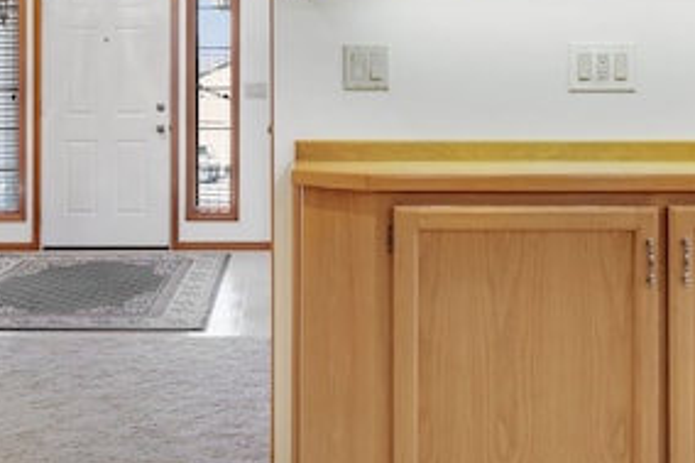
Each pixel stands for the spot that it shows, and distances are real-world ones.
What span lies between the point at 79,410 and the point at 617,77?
6.85 feet

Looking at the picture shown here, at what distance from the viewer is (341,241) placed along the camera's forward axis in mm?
2168

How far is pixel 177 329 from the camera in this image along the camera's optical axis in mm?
4799

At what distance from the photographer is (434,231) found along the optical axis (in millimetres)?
2097

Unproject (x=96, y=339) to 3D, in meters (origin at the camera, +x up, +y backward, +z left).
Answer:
(-0.47, -4.64, 1.10)

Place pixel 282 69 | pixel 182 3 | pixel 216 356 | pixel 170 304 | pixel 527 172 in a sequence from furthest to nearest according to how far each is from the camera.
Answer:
1. pixel 182 3
2. pixel 170 304
3. pixel 216 356
4. pixel 282 69
5. pixel 527 172

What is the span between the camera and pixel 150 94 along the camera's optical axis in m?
7.07

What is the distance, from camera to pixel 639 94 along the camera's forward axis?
265cm

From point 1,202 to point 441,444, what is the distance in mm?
5627

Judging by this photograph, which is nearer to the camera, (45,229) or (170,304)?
(170,304)

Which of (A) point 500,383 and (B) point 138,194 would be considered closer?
(A) point 500,383

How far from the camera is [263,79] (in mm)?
7039

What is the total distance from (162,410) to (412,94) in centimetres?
156

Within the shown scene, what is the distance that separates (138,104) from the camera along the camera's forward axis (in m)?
7.07

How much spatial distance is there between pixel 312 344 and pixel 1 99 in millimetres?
5466

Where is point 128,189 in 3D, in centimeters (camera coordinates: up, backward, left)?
(28, -711, 150)

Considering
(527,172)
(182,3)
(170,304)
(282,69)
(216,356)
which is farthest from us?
(182,3)

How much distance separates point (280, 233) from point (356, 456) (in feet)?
2.19

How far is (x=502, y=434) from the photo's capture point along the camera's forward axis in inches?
85.0

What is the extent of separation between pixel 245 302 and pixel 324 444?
128 inches

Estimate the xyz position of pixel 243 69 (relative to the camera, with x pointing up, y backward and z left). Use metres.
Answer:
(1.10, -7.06, 0.71)

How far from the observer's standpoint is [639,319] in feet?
7.01

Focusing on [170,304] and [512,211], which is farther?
[170,304]
